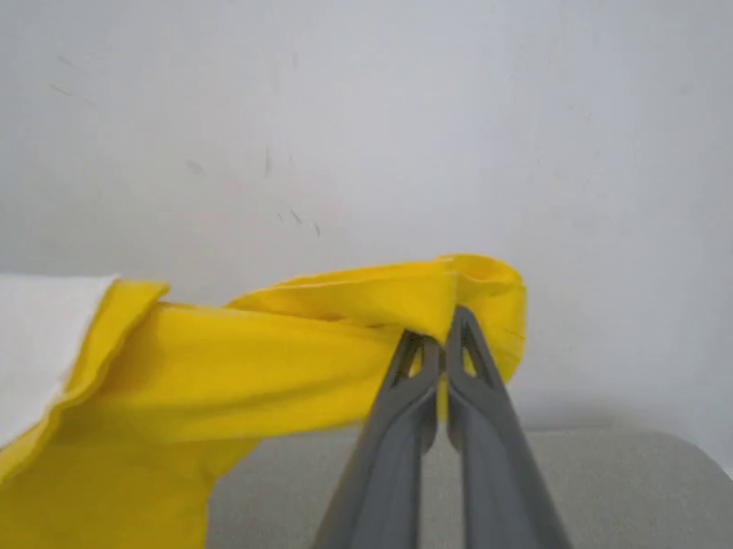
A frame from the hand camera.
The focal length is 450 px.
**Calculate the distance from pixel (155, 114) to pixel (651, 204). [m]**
0.447 m

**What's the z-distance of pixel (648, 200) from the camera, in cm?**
39.3 cm

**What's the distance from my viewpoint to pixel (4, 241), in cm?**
47.2 cm

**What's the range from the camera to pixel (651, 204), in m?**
0.395 m

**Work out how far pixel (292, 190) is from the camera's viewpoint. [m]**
0.416 m

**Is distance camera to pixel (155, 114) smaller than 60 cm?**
yes

